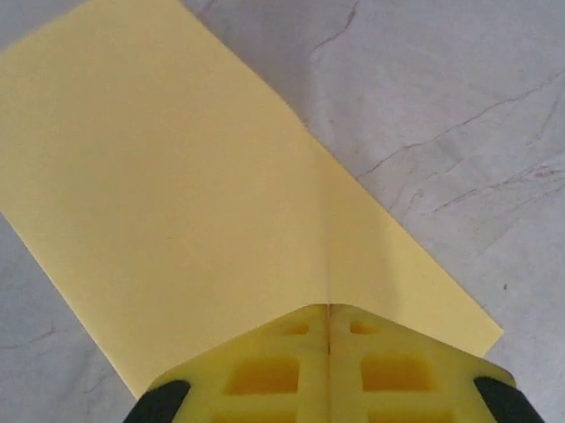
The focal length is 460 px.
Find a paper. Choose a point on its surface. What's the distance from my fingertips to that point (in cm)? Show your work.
Where the fingertips would meet: at (329, 331), depth ≈ 9.3 cm
Paper: at (165, 187), depth ≈ 15.6 cm
Ahead = object depth - fingertip depth = 15.6 - 9.3 = 6.3 cm
Right of the fingertips ≈ -5.6 cm
Down from the fingertips ≈ -2.6 cm
Total distance = √(ahead² + right² + down²) = √(6.3² + (-5.6)² + (-2.6)²) = 8.8 cm
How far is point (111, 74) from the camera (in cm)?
16.8
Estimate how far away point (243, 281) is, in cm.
14.7
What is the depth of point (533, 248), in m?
0.152
